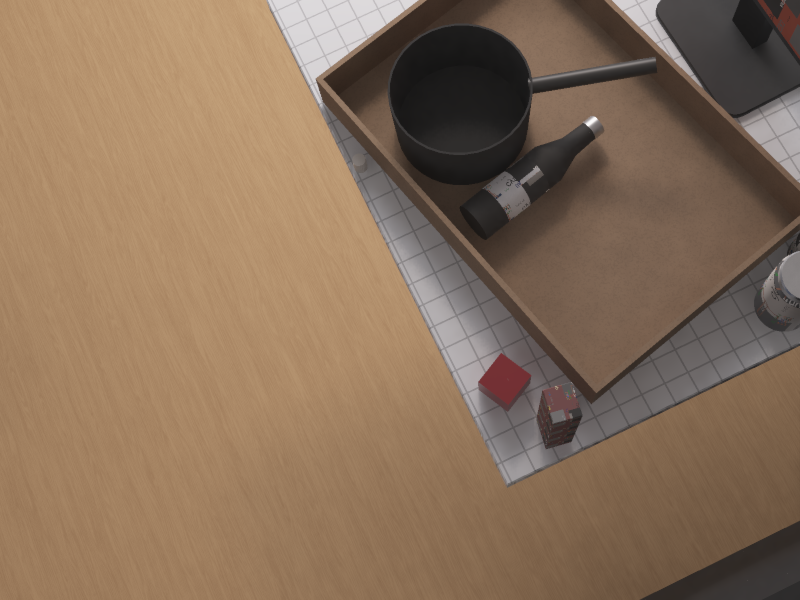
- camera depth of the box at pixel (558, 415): 1.3 m
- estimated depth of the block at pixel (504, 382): 1.5 m
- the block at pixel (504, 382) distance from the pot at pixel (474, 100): 0.4 m
